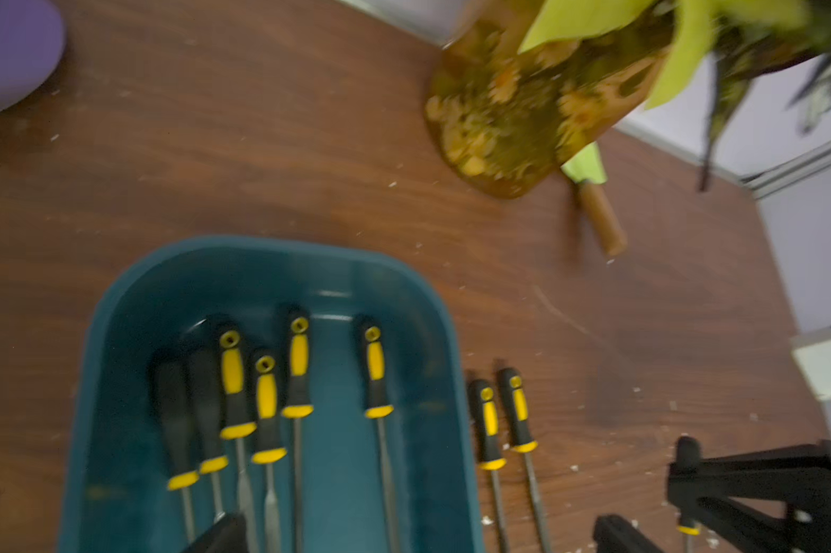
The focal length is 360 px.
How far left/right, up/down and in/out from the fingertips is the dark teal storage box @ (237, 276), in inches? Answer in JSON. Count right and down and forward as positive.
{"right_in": -3.7, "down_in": -0.8, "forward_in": 4.6}

